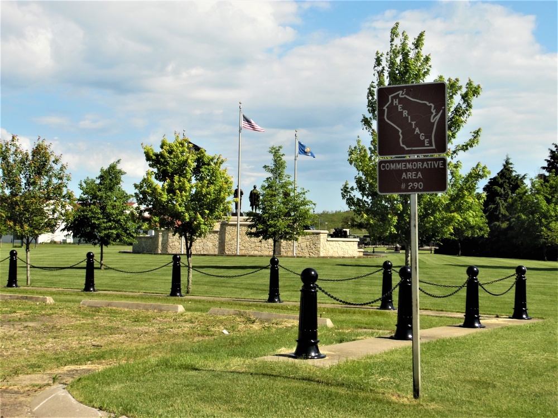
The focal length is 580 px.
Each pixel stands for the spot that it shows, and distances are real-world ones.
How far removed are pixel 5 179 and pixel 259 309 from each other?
12.0m

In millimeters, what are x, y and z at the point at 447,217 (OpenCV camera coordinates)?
(8852, 426, 30734)

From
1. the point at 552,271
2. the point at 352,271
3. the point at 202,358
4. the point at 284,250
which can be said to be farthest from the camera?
the point at 284,250

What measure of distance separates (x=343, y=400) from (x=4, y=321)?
8.07m

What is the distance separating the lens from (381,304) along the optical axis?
563 inches

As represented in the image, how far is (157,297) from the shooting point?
1628 cm

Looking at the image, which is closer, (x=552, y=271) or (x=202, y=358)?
(x=202, y=358)

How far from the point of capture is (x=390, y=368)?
687 centimetres

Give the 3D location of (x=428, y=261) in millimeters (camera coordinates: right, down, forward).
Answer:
(10884, 3804, 42594)

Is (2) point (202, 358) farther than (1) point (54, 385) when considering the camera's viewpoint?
Yes

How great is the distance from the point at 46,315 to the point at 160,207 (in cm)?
705

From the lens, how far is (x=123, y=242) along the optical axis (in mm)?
30594

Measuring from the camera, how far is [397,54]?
29359 mm

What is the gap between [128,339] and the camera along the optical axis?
370 inches

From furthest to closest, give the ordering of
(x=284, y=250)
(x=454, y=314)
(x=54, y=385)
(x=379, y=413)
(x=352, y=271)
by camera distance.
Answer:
(x=284, y=250) > (x=352, y=271) > (x=454, y=314) > (x=54, y=385) > (x=379, y=413)

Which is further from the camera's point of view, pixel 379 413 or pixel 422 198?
pixel 422 198

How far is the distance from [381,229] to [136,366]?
83.4 feet

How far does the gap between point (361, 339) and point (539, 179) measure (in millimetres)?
55838

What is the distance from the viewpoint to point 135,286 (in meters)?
21.1

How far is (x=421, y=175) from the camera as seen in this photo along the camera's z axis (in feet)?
19.2

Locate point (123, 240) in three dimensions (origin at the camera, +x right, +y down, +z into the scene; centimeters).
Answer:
(-800, 162, 3008)

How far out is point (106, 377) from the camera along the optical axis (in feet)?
21.3

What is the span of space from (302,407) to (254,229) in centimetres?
4450
